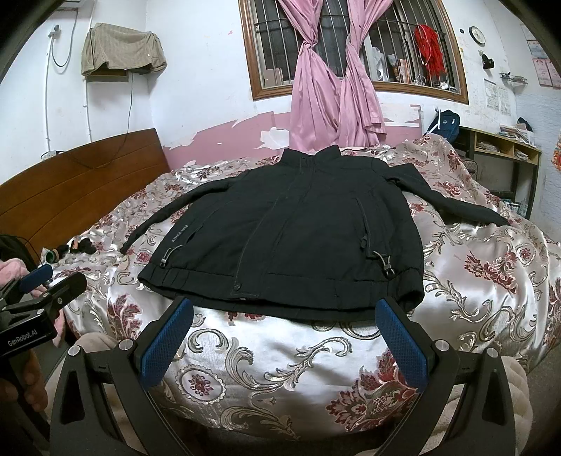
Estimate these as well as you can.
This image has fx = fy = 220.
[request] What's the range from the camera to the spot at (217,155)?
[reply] 1.573 metres, roughly.
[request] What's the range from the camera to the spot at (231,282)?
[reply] 0.306 metres, roughly.
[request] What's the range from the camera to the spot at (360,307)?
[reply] 0.238 metres, roughly.
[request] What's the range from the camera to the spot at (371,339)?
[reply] 0.241 metres, roughly.
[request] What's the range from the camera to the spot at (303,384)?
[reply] 0.217 metres, roughly.
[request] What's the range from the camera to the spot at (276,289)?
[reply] 0.278 metres, roughly.
